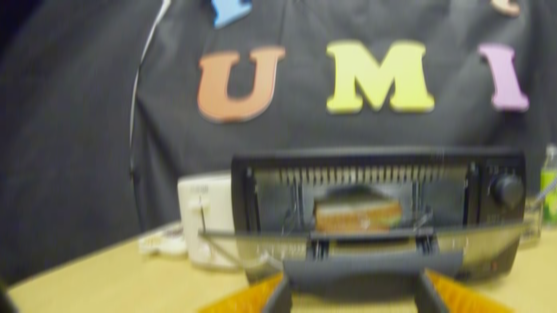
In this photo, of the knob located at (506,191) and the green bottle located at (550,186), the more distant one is the green bottle.
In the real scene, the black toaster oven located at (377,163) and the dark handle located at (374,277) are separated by six inches, point to point.
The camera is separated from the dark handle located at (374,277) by five inches.
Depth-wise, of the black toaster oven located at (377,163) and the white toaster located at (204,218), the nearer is the black toaster oven.
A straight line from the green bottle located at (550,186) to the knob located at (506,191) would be nine inches long.
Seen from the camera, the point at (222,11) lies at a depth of thirty-eight inches.
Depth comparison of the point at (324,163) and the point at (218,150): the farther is the point at (218,150).
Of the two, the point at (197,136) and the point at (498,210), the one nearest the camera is the point at (498,210).
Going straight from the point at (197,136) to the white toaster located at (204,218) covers twenty-one inches.
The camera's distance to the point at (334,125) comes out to thirty inches.
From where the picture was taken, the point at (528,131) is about twenty-two inches away.
